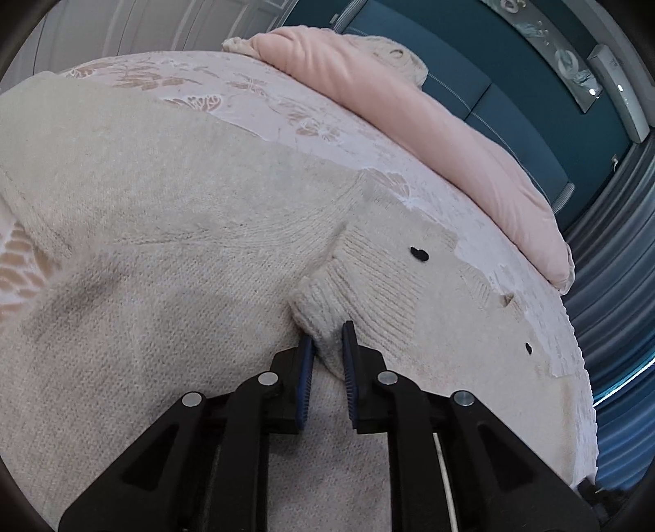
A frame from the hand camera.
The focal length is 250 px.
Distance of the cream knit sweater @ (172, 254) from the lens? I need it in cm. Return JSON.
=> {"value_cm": 10.3}
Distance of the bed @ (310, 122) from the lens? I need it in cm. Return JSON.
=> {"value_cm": 33.5}
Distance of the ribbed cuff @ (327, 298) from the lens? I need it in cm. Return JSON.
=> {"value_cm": 12.8}
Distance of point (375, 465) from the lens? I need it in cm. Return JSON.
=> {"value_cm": 8.7}
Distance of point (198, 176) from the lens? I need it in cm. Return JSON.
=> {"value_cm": 14.2}
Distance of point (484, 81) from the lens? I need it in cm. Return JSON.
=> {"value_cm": 101.1}
